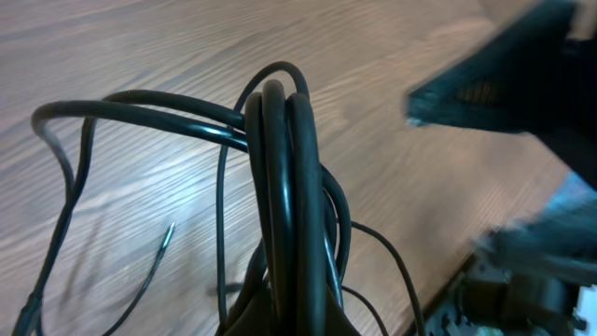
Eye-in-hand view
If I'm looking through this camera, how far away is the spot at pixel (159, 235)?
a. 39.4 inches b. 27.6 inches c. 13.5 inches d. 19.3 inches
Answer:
c
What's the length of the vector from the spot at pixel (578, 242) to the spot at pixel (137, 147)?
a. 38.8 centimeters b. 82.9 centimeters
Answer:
a
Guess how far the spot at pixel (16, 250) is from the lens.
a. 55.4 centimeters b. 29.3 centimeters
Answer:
b
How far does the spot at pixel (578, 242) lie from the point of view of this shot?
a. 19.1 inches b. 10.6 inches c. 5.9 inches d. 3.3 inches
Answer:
d
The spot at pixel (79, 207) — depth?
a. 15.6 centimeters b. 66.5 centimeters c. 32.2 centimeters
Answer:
c
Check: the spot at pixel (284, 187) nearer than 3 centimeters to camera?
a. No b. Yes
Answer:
a
